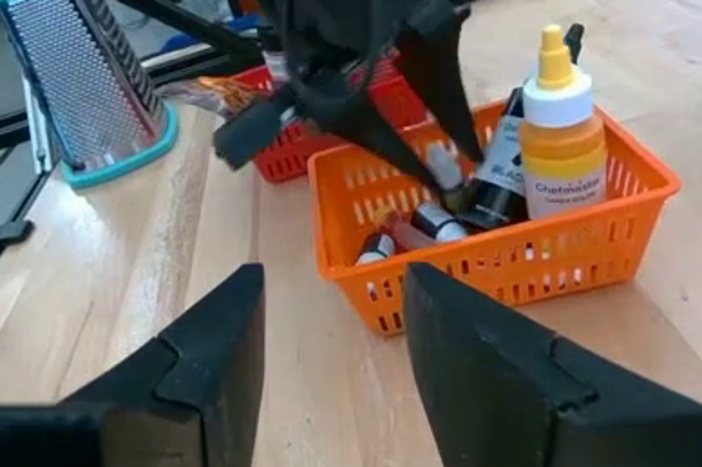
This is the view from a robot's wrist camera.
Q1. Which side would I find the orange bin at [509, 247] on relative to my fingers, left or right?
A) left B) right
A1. B

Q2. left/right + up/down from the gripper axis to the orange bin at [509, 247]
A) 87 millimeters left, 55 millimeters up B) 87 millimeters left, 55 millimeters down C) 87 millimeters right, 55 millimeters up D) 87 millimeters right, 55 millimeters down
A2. D

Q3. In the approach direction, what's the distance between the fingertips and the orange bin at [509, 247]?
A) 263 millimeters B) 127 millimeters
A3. B

